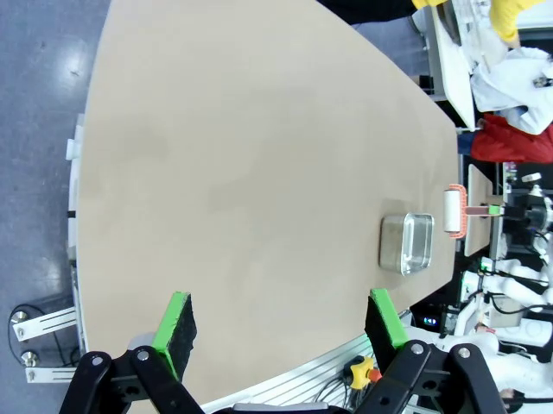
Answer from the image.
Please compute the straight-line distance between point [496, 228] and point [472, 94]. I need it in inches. 62.5 inches
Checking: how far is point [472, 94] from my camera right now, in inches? 57.1 inches
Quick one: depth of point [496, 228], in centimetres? 242.5 centimetres
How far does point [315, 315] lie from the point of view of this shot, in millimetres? 464 millimetres
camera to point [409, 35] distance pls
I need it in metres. 2.302 metres
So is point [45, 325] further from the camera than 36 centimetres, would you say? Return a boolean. true
